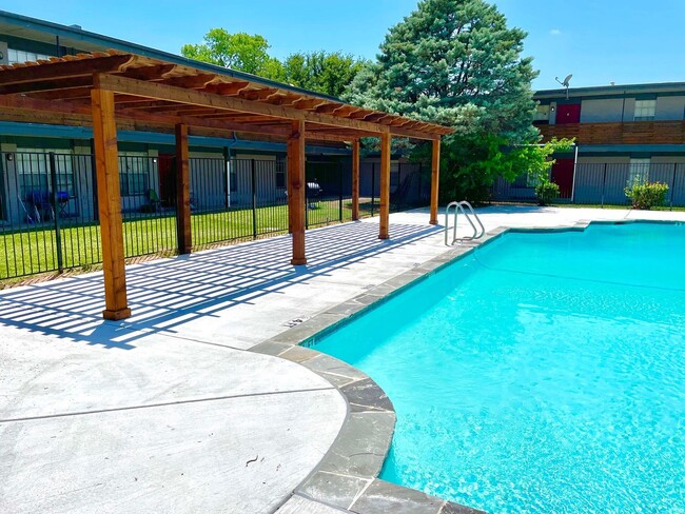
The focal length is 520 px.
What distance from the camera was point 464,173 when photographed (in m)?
22.5

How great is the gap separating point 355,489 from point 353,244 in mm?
9370

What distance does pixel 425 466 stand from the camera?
12.1 feet

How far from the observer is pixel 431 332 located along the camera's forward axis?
6.96 metres

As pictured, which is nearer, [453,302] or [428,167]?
[453,302]

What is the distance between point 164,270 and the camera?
8.88 metres

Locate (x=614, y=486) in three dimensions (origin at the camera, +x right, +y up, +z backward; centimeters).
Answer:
(183, -154, -348)

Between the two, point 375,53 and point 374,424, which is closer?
point 374,424

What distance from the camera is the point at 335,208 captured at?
2211 centimetres

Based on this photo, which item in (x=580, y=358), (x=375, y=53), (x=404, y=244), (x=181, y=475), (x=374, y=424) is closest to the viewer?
(x=181, y=475)

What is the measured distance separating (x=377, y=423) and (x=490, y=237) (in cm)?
1095

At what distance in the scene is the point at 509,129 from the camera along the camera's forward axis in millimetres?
22031

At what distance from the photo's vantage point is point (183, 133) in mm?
9938

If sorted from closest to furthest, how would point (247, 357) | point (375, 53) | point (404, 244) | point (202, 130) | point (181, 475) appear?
point (181, 475)
point (247, 357)
point (404, 244)
point (202, 130)
point (375, 53)

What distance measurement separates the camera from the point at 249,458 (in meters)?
3.16

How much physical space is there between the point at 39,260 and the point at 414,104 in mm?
15910

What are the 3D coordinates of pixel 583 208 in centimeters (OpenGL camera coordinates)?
(1095, 223, -2361)

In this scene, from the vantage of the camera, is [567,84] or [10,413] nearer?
[10,413]

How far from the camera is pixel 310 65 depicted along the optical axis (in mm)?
48844

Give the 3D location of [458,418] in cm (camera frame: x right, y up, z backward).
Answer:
(100, -140, -448)

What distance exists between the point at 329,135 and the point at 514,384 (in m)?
10.7

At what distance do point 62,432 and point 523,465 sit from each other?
125 inches

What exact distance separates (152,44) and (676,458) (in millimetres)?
65188
